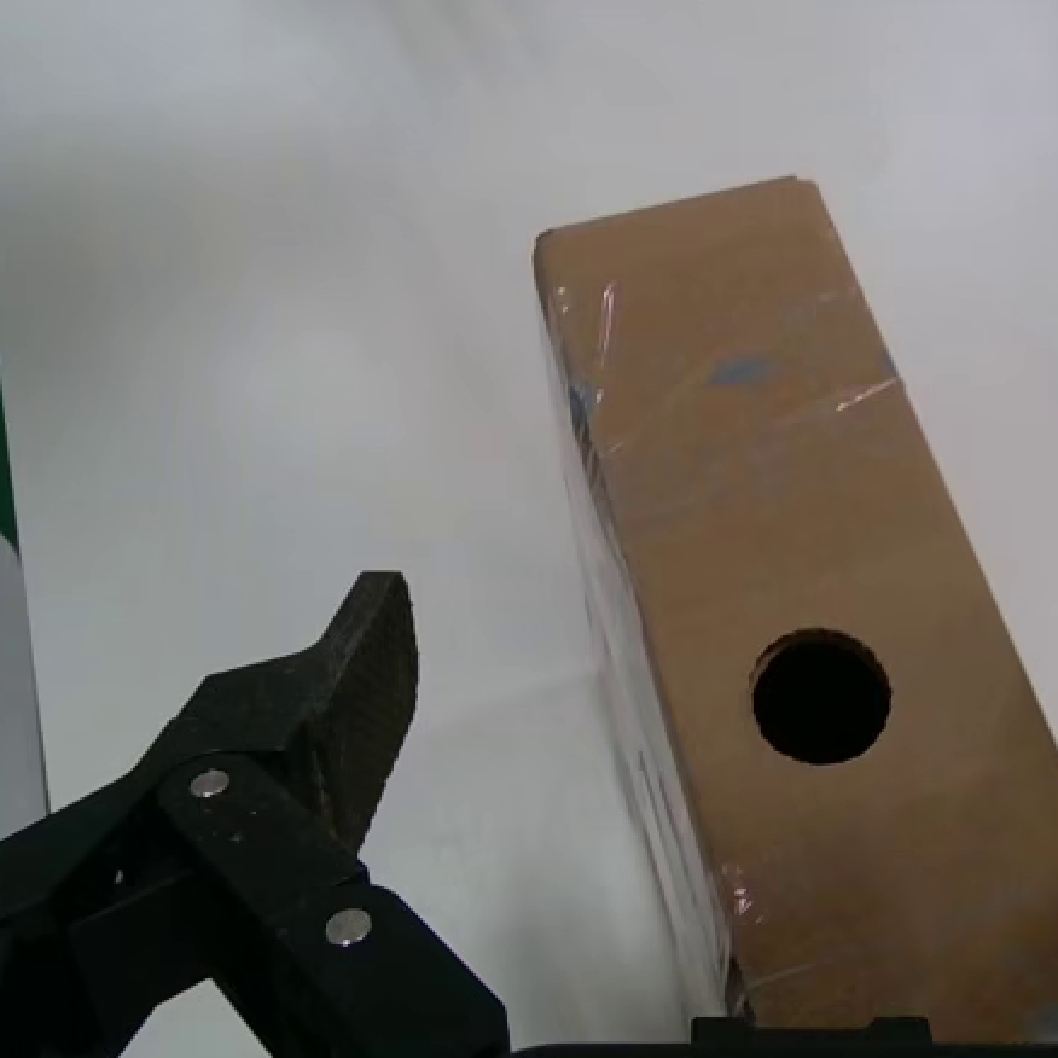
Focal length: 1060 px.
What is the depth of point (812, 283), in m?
0.175
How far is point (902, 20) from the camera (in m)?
0.511
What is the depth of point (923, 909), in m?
0.136
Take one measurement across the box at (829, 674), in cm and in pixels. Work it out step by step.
True size ≈ 13.2 cm
Opposite edges: (693, 198), (927, 1018)
Apparent size = sqrt((927 - 693)^2 + (1018 - 198)^2) = 853 px
